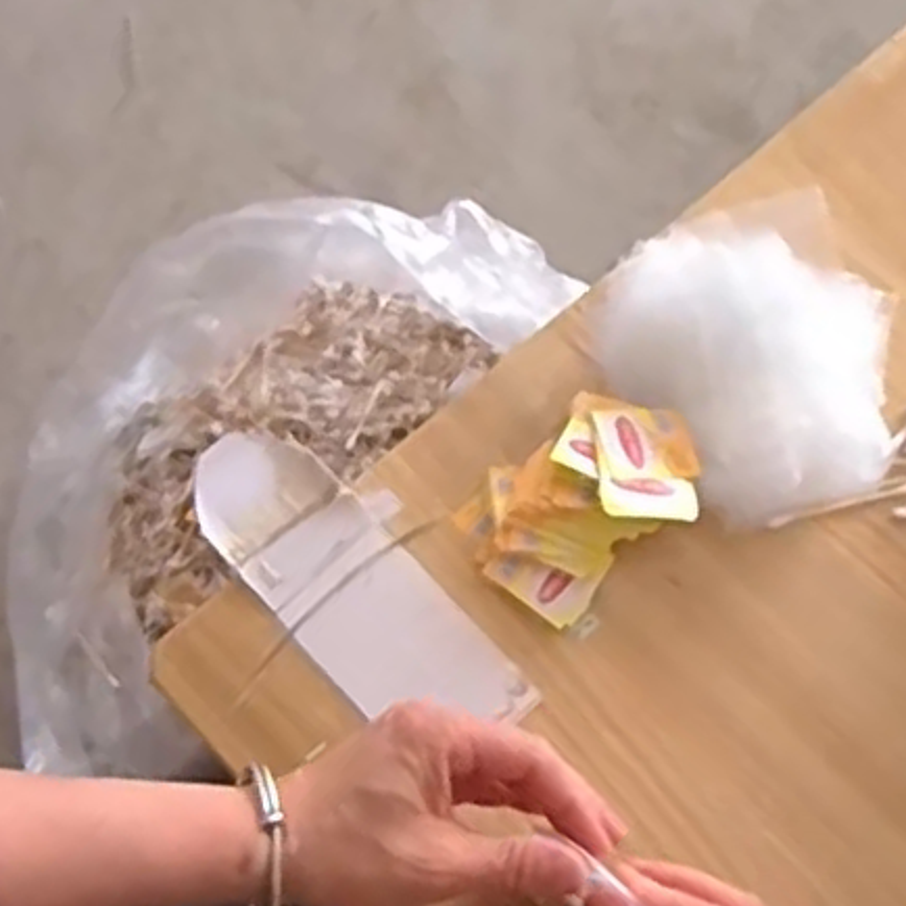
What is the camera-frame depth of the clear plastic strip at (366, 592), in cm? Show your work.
Opposite edges: (225, 433), (483, 718)
True span across the line of sight ≈ 16.4 cm
Apparent span = √((483 − 225)² + (718 − 433)²) = 384 px
Focal length ≈ 1240 px
Depth = focal length × true span / apparent span = 1240 × 16.4 / 384 = 53.0 cm
